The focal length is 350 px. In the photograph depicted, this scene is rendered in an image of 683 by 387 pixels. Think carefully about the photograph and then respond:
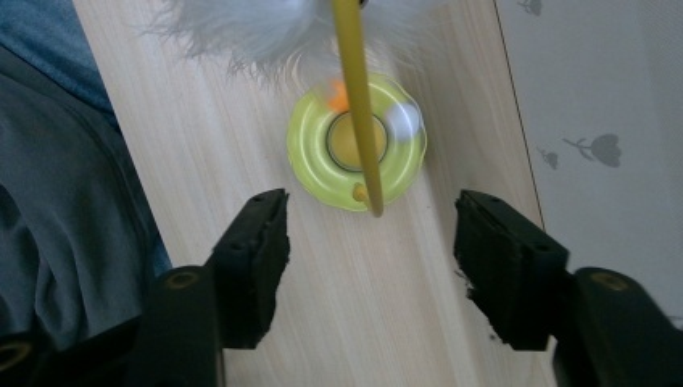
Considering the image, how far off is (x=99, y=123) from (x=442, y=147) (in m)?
0.267

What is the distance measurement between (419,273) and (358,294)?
0.051 meters

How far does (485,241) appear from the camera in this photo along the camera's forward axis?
0.085m

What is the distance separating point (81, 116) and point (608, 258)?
14.84 inches

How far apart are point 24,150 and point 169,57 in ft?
0.366

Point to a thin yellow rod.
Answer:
(360, 97)

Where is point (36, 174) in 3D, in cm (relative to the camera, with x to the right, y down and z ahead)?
(-20.1, -1.2, 23.0)

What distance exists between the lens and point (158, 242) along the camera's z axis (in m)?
0.297

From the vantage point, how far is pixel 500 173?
0.269 metres

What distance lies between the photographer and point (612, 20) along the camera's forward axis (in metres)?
0.162

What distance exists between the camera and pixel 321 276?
27.5cm

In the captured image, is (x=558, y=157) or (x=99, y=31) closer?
(x=558, y=157)

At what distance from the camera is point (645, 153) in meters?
0.165

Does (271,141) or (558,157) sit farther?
(271,141)

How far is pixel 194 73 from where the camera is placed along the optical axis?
0.831 ft

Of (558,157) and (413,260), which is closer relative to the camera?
(558,157)

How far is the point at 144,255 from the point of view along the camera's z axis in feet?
0.933

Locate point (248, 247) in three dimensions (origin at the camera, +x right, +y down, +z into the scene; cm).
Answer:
(-1.9, 1.1, 7.2)
